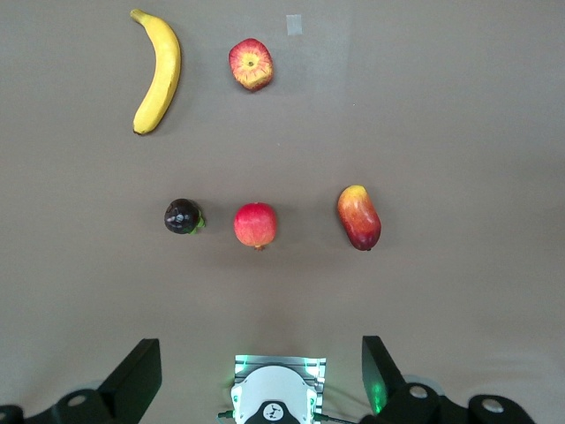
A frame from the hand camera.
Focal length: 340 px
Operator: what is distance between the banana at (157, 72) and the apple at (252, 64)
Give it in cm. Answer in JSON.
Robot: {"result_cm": 15.9}
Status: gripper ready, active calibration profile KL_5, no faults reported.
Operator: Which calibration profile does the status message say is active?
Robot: The active calibration profile is KL_5.
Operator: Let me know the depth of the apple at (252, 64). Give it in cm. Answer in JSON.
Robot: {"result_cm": 51.9}
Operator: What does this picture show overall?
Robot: Several pieces of fruit, or models of fruit, are spread out on a plain grey-brown surface, with parts of a robot gripper visible along the bottom edge.
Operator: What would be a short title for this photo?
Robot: Fruit before a robot gripper
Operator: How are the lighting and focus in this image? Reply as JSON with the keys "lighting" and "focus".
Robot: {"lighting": "soft and fairly even", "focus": "mostly sharp"}
